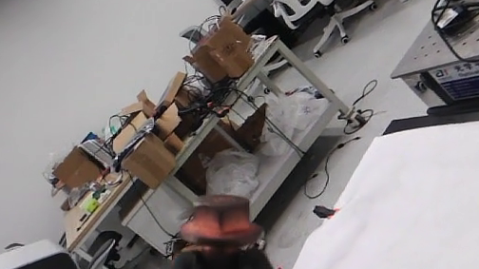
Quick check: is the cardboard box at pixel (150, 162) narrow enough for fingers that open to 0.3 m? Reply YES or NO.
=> YES.
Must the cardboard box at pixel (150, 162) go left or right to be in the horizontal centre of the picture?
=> Right.
